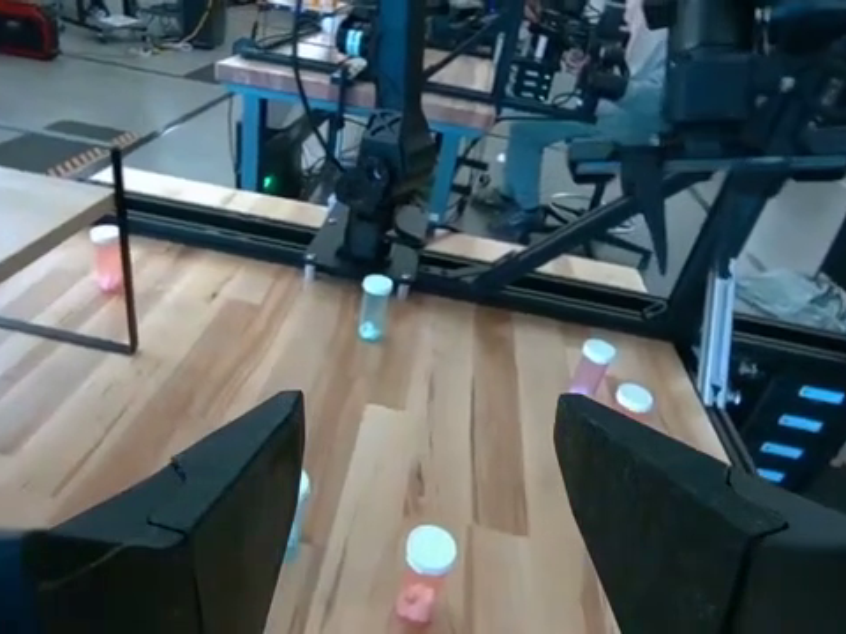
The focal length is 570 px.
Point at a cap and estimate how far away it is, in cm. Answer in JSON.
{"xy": [430, 545], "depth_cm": 30.2}
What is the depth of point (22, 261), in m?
0.329
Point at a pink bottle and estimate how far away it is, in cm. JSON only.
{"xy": [600, 351], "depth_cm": 48.8}
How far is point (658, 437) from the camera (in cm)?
8.6
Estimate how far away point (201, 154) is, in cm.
312.0
